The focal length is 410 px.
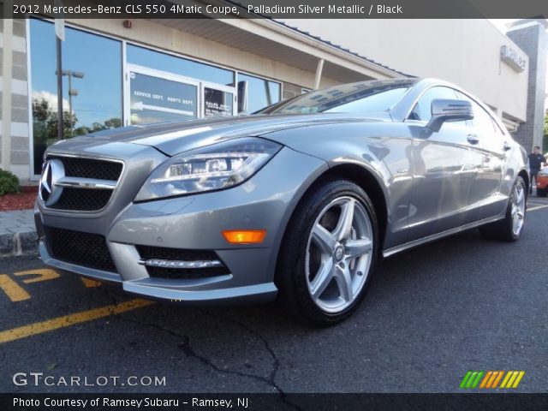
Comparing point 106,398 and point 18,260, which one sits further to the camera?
point 18,260

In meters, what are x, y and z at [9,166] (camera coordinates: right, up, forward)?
(-3.74, 0.55, 5.75)

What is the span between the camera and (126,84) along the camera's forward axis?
22.2 feet

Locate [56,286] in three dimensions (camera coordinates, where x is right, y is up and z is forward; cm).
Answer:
(-142, -53, 265)

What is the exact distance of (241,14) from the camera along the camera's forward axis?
6.75 m

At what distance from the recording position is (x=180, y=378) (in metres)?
1.64

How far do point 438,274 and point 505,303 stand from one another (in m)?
0.60

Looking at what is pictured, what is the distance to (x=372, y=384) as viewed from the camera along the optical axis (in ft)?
5.40

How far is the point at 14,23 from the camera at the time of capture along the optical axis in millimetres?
5637

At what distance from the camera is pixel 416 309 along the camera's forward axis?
95.5 inches

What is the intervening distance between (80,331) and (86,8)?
5790mm

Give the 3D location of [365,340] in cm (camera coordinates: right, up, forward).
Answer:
(45, -67, 201)

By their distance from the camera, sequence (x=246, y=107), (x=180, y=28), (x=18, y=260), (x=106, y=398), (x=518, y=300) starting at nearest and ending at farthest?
(x=106, y=398) < (x=518, y=300) < (x=18, y=260) < (x=180, y=28) < (x=246, y=107)

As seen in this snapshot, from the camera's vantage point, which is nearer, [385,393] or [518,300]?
[385,393]

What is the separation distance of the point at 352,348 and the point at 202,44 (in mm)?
7172

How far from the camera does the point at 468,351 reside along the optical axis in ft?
6.33

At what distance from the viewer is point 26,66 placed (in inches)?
229

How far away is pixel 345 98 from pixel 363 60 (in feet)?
23.0

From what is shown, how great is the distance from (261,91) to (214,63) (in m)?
1.46

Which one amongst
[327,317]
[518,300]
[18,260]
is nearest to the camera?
[327,317]

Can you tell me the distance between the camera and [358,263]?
2307mm

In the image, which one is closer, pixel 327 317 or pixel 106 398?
pixel 106 398

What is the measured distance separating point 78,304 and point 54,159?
848 millimetres
